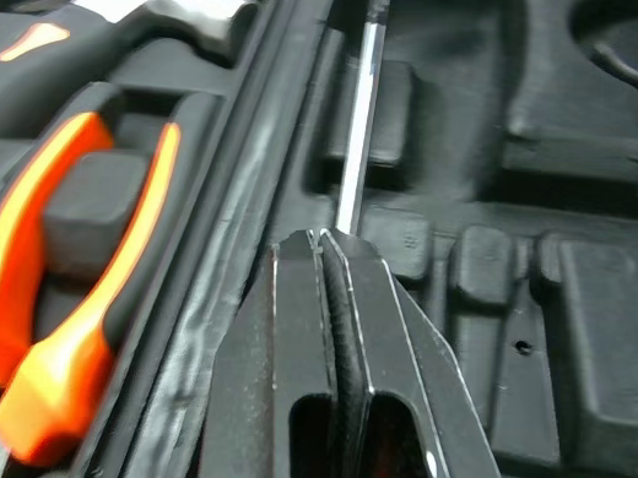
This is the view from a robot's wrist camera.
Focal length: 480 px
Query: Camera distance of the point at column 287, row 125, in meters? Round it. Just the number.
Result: 0.12
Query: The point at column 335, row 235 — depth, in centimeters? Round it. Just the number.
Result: 9
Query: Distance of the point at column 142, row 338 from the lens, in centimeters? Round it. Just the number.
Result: 9
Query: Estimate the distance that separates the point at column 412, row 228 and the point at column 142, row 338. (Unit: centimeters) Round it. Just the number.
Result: 6
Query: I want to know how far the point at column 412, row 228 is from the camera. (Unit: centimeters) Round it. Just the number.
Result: 11
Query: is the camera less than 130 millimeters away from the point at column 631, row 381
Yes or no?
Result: Yes.
